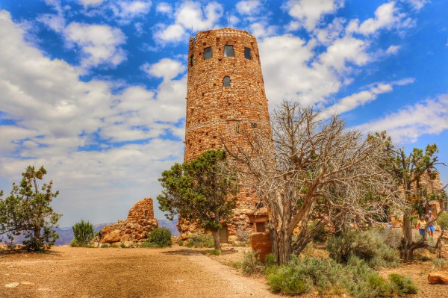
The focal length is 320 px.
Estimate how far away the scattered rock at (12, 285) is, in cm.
791.8
